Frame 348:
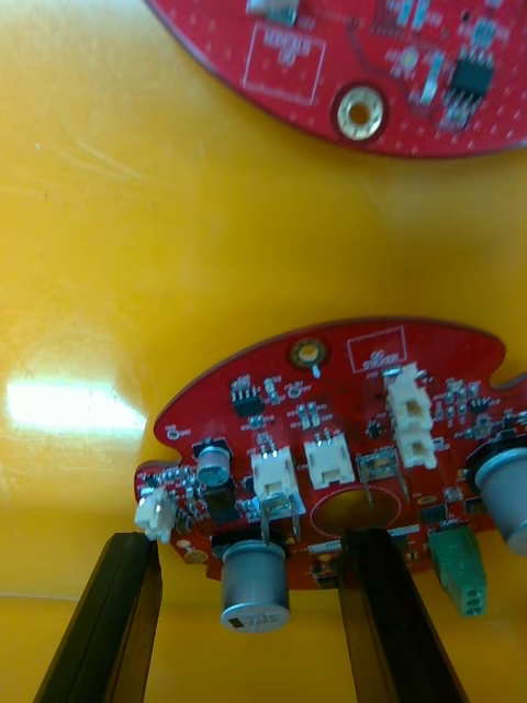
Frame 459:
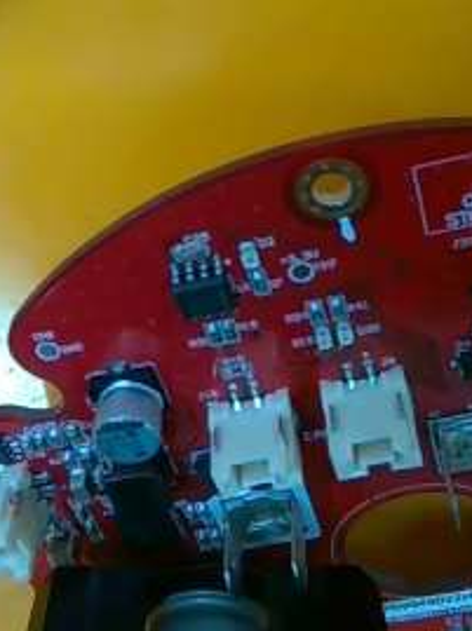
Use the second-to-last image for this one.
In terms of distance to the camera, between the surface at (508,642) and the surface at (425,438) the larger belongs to the surface at (508,642).
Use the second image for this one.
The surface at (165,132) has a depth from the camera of 92 mm.
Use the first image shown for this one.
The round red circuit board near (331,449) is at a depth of 84 mm.
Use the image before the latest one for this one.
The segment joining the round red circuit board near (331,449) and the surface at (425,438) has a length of 18 mm.
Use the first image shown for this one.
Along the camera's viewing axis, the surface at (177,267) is 83 mm out.
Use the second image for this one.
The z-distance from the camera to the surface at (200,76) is 89 mm.
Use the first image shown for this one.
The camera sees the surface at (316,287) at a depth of 85 mm.
